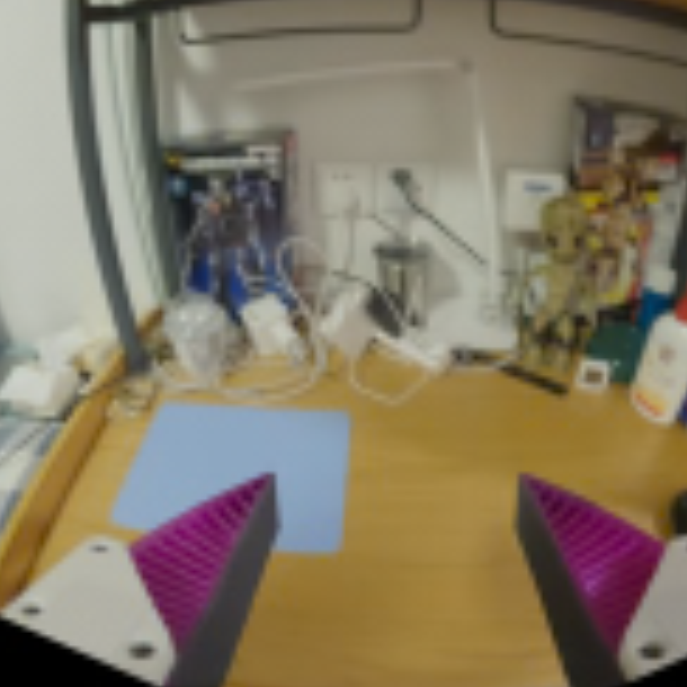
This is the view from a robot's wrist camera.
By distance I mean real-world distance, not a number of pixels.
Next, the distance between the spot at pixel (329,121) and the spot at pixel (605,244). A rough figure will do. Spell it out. Forty-six centimetres.
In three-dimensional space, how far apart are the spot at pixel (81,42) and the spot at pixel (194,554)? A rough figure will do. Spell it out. Fifty-eight centimetres.
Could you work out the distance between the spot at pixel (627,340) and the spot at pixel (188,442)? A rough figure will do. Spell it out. Sixty-four centimetres.
